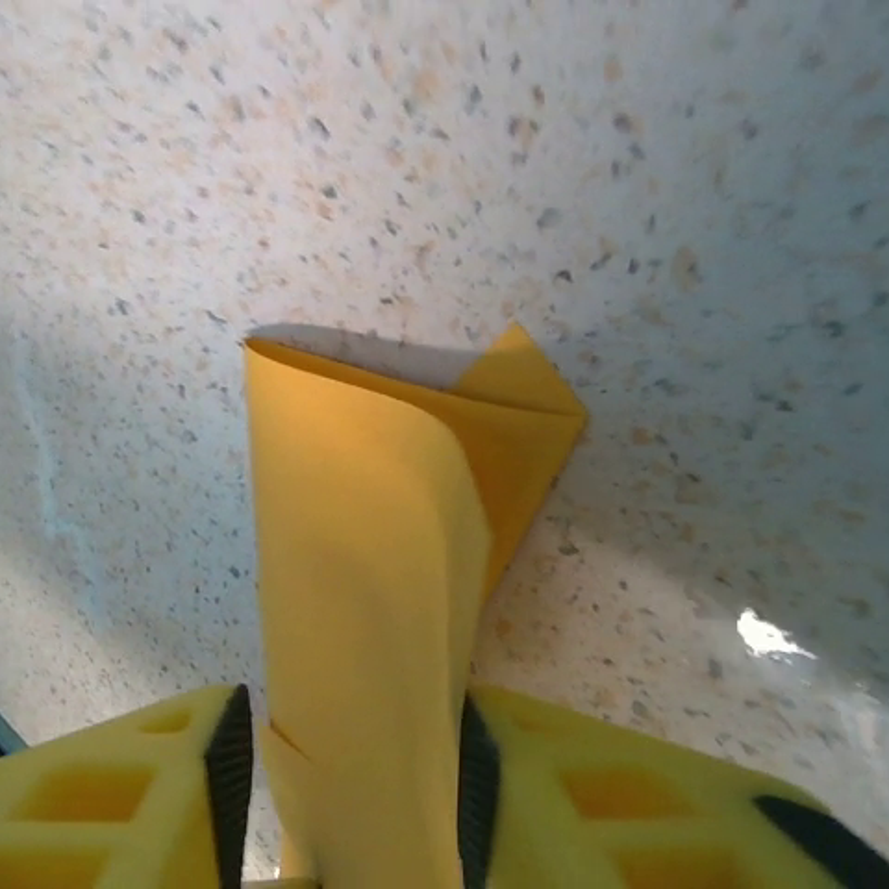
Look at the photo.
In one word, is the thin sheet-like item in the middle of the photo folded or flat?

Folded

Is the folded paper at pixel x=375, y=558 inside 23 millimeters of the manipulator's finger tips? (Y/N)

N.

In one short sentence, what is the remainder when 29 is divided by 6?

The remainder is 5.

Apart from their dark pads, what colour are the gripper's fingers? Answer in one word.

Yellow

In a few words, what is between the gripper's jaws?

A yellow, paper-like sheet

